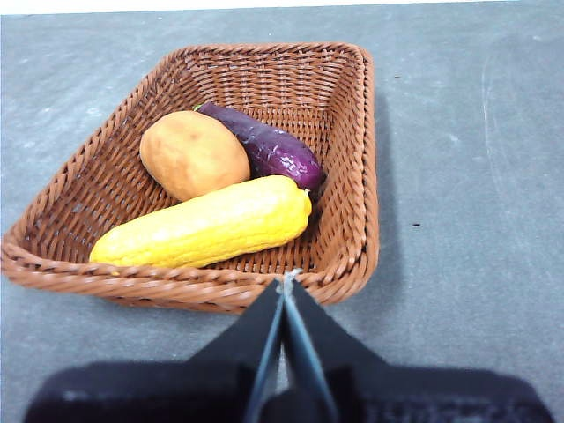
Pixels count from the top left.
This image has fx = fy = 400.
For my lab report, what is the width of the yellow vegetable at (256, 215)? ~3.9 cm
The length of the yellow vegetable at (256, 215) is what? ~12.9 cm
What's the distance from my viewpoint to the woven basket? ~38.2 cm
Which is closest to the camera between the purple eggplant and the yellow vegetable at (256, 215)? The yellow vegetable
